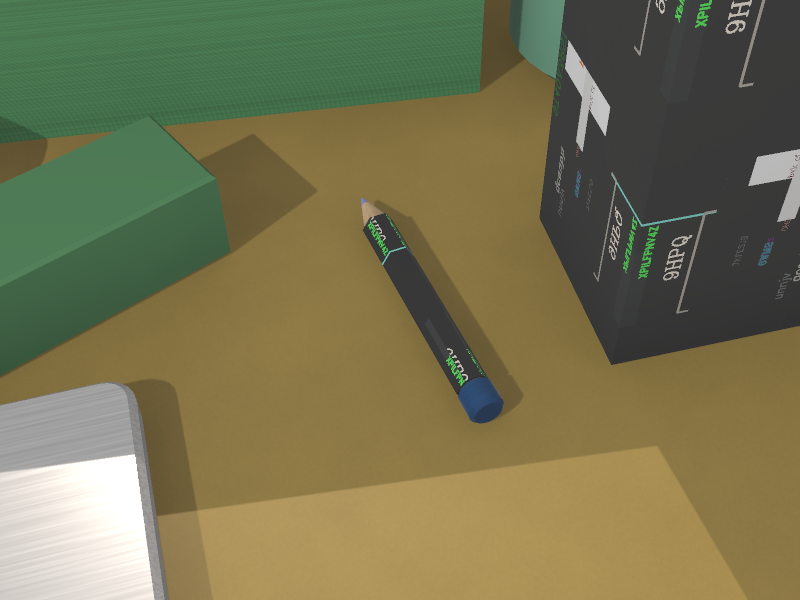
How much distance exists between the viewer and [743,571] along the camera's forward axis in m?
0.254

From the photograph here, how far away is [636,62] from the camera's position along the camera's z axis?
0.790 feet

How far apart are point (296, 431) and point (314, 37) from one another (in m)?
0.142

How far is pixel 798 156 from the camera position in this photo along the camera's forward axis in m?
0.251

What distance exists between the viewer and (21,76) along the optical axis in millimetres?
348

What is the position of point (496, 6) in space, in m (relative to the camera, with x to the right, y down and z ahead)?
(0.038, -0.117, 0.419)

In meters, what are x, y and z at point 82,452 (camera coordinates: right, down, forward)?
(-0.080, 0.038, 0.265)

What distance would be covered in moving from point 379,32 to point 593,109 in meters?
0.110

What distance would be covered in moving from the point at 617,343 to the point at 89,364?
0.486ft

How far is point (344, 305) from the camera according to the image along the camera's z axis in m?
0.313

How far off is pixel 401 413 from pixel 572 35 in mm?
110

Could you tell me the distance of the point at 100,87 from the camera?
355 mm

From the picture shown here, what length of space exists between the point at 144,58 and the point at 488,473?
0.596 feet

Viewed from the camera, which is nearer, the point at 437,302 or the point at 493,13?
the point at 437,302

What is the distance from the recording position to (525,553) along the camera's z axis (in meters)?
0.258

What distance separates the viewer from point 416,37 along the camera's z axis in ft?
1.182

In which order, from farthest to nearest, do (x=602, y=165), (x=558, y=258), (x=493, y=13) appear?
(x=493, y=13), (x=558, y=258), (x=602, y=165)

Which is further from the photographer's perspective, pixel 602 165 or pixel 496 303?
pixel 496 303

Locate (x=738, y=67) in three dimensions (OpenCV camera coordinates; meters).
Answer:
(0.072, -0.050, 0.226)

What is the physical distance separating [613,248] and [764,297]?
0.048 meters

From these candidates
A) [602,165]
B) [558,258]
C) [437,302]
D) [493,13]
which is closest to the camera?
[602,165]

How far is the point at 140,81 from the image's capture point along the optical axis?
1.169 ft
